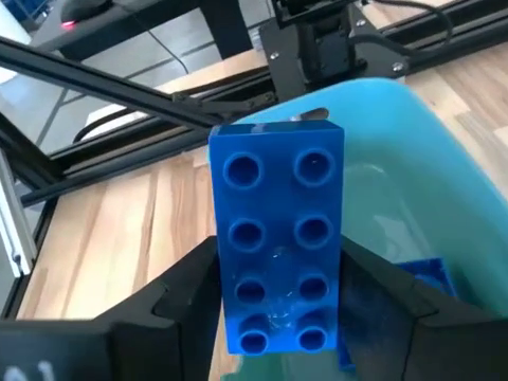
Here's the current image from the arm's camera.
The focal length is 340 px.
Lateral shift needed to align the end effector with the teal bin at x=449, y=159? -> 10.1 cm to the right
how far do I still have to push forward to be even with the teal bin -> roughly 8.3 cm
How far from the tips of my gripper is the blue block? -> roughly 2.1 cm
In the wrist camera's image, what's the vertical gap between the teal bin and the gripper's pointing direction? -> 0.8 cm up
